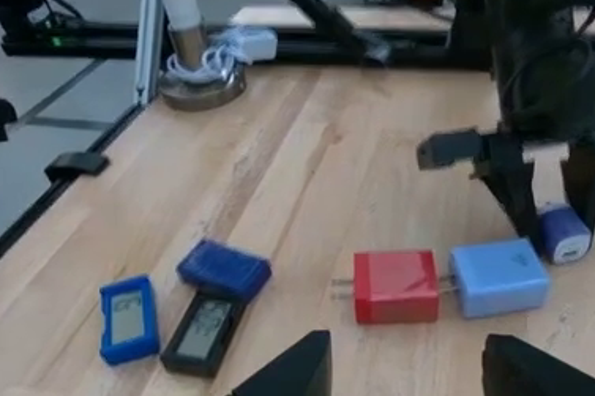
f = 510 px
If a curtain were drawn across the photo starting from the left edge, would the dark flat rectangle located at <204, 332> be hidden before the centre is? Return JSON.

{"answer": "yes"}

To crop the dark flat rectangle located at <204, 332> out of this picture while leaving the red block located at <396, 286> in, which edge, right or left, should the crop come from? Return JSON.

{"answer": "left"}

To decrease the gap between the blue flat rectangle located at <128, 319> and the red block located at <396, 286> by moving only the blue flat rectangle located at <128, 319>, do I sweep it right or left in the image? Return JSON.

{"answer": "right"}

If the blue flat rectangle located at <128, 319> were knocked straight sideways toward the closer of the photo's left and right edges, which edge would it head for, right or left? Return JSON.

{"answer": "left"}

